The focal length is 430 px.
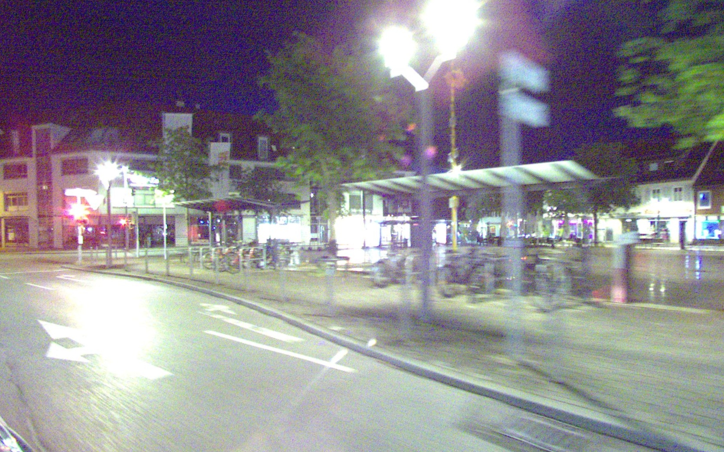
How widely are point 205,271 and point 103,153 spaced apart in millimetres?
37616

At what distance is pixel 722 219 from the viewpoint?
39.3 metres

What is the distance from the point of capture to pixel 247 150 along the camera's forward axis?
54.4 metres

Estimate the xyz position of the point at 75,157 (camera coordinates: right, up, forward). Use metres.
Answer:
(-30.74, 7.15, 46.47)

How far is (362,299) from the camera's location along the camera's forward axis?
8689 millimetres

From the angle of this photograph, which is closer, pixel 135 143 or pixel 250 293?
pixel 250 293

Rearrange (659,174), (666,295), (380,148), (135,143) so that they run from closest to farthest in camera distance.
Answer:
(666,295) < (380,148) < (659,174) < (135,143)

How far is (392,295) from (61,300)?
25.2 ft

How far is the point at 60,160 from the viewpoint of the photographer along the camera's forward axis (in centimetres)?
4721

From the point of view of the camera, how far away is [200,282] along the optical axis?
41.3 feet

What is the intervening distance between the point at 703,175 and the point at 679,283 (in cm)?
3906

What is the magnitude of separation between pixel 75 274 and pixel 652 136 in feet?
190

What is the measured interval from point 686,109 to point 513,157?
541cm

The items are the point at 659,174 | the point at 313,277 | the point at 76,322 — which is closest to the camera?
the point at 76,322

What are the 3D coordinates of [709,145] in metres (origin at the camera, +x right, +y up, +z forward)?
(33.88, 7.67, 42.45)

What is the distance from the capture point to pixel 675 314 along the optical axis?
6928 millimetres

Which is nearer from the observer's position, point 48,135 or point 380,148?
point 380,148

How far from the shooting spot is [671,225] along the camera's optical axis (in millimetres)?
43362

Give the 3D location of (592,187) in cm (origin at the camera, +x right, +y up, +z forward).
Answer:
(436, 70, 823)

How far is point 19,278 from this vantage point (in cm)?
1641

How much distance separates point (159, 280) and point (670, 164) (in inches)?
1927

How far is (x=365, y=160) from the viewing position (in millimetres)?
12439
